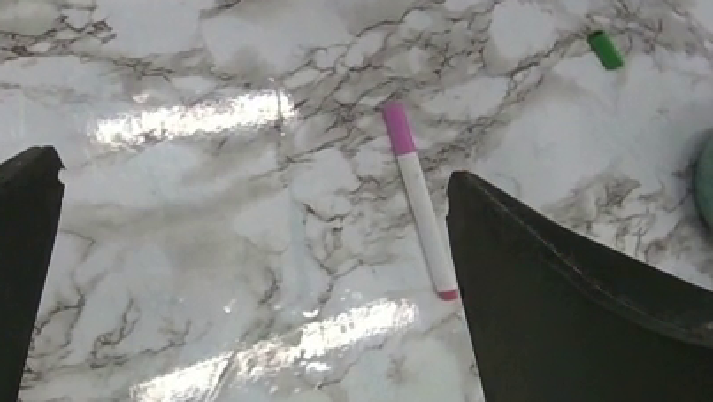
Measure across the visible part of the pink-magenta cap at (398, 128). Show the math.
Physical size ~ 3.2 cm
Edges: (391, 102), (405, 153)
Size in pixels = sqrt((405 - 391)**2 + (153 - 102)**2) = 53 px
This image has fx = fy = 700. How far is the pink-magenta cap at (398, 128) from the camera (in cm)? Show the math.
Distance from the camera = focal length * physical size / size in pixels = 700 * 3.2 / 53 = 42.3 cm
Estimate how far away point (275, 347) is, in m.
0.371
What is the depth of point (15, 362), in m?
0.126
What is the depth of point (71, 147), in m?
0.338
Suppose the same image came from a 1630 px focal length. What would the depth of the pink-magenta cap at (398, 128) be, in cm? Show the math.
Distance from the camera = focal length * physical size / size in pixels = 1630 * 3.2 / 53 = 98.4 cm
